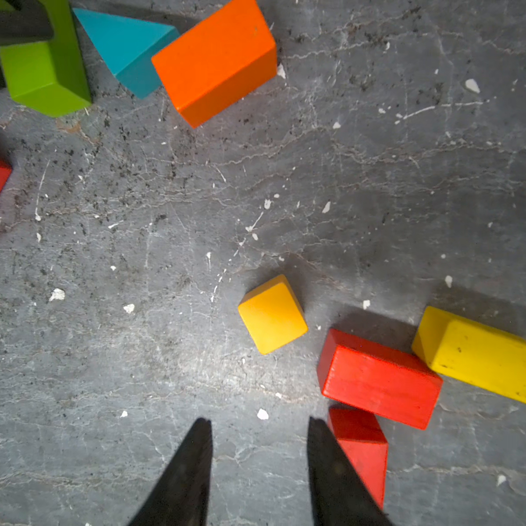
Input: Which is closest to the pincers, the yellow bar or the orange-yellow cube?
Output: My pick is the orange-yellow cube.
